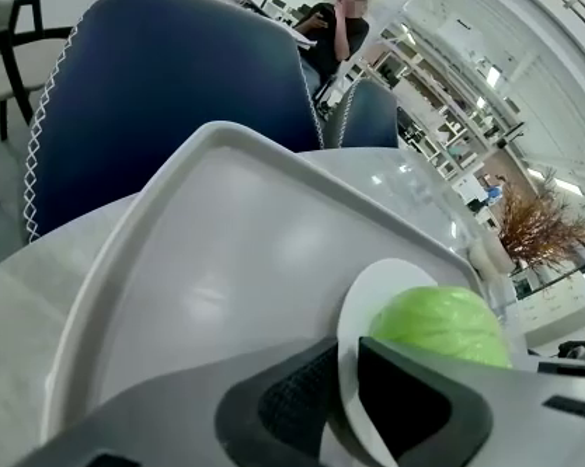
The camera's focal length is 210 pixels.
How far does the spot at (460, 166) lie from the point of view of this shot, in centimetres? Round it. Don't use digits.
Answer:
One hundred eighty-eight centimetres.
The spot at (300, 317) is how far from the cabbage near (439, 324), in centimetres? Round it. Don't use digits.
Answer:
Eight centimetres.
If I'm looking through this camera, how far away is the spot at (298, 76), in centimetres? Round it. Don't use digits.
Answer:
Thirty-one centimetres.
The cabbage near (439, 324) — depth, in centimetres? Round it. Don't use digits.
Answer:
Nine centimetres.
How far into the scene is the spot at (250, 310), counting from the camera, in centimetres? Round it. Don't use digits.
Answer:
Eleven centimetres.
